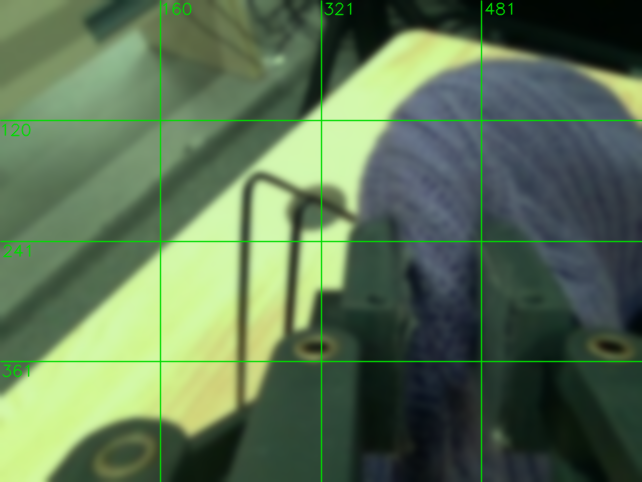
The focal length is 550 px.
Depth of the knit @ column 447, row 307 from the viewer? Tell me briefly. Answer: Around 91 mm.
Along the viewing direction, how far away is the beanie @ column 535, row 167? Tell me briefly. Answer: 123 mm or so.
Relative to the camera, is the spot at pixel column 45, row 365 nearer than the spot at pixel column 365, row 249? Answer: No
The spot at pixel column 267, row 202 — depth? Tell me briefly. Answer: About 453 mm.
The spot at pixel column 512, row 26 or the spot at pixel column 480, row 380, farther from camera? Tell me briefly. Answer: Looks like the spot at pixel column 512, row 26.
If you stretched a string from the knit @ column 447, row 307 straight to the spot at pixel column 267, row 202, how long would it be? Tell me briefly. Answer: Approximately 370 mm.
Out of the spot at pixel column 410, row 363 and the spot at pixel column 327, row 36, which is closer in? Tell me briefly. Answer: The spot at pixel column 410, row 363 is closest.
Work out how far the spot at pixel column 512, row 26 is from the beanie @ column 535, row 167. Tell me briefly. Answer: Around 1450 mm.
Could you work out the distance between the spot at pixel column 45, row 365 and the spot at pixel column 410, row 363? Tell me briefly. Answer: Close to 384 mm.
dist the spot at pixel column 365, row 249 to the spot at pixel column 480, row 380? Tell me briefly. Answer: 29 mm or so.
